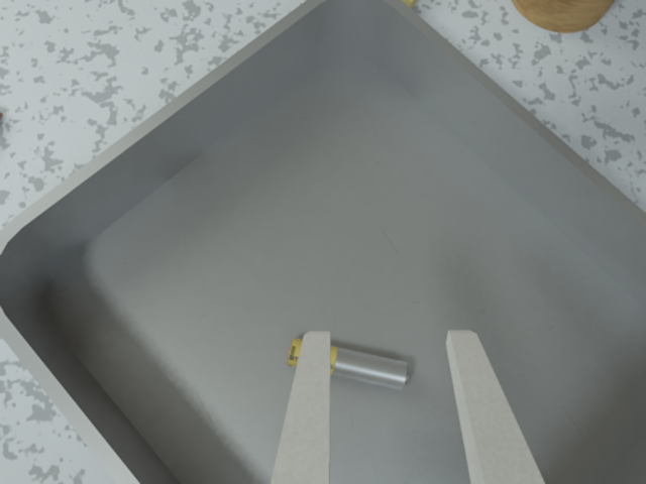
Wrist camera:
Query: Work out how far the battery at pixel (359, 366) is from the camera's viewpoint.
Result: 199 mm
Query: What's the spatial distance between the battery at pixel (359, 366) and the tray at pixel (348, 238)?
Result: 54 mm
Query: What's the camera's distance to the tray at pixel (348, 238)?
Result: 225 mm
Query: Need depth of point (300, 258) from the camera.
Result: 221 mm
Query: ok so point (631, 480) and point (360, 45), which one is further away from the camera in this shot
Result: point (360, 45)
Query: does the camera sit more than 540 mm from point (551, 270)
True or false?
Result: false
